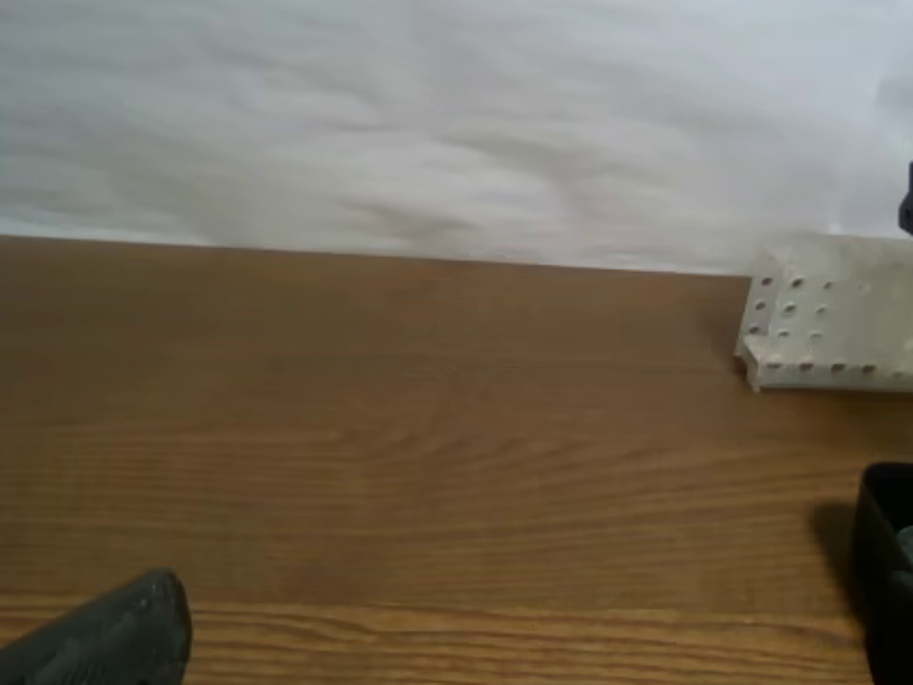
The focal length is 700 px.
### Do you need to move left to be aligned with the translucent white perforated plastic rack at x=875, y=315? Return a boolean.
False

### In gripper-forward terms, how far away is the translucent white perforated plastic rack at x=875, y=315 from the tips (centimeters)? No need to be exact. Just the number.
35

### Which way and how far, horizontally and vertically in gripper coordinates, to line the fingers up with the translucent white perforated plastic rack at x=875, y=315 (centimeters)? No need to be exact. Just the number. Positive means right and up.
22, -10

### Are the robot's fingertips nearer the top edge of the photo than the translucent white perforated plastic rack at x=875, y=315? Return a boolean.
False

